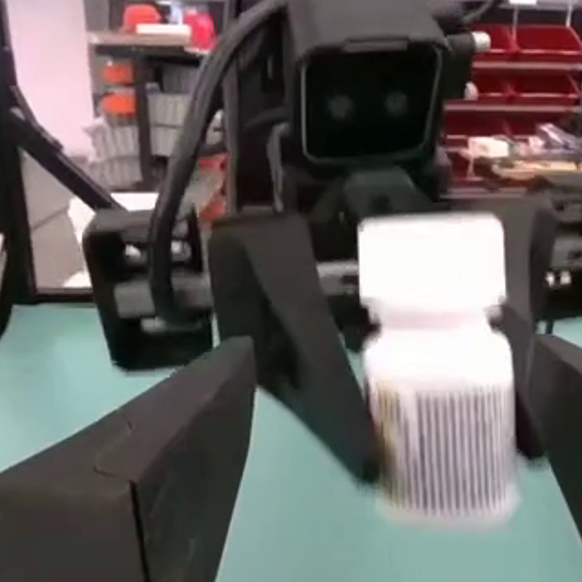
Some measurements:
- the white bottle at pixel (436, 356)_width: 3.3 centimeters
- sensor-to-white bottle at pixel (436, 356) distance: 13.3 centimeters
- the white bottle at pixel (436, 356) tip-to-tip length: 7.0 centimeters
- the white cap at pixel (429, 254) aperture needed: 2.4 centimeters
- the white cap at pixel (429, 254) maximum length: 3.4 centimeters
